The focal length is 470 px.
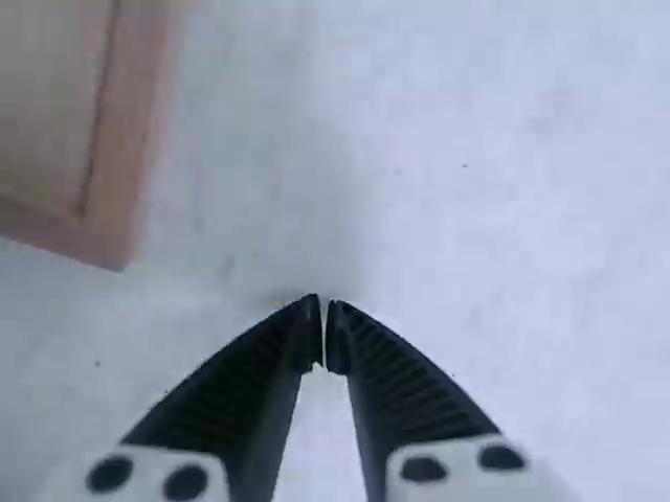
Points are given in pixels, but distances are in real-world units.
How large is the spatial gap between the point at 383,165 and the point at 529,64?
3.6 centimetres

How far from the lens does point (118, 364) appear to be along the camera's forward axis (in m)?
0.129

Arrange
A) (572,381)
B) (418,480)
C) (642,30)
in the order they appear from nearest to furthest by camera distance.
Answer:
(418,480), (642,30), (572,381)

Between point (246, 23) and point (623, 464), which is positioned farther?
point (623, 464)

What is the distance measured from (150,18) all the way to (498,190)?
8.2 cm

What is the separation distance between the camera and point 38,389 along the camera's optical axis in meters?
0.132

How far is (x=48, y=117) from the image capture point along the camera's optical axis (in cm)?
10.3

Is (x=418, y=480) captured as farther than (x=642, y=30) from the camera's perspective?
No

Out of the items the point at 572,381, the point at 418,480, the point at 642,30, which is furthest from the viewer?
the point at 572,381

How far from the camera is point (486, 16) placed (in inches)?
3.75

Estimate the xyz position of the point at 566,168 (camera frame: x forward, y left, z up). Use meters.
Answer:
(0.105, -0.049, 0.018)

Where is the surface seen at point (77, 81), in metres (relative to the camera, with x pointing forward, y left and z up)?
(0.100, 0.057, 0.036)

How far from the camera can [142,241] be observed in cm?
11.5

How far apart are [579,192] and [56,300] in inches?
5.14

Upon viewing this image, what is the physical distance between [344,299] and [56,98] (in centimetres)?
7.9

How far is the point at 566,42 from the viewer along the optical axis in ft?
0.316

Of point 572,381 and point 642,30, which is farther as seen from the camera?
point 572,381

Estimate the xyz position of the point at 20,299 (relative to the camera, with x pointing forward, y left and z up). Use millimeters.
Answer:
(122, 84, -12)

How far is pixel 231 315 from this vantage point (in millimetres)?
122

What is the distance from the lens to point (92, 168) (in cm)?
10.7

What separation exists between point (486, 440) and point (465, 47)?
0.076 meters

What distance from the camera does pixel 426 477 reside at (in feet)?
0.238

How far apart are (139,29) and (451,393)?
3.75 inches
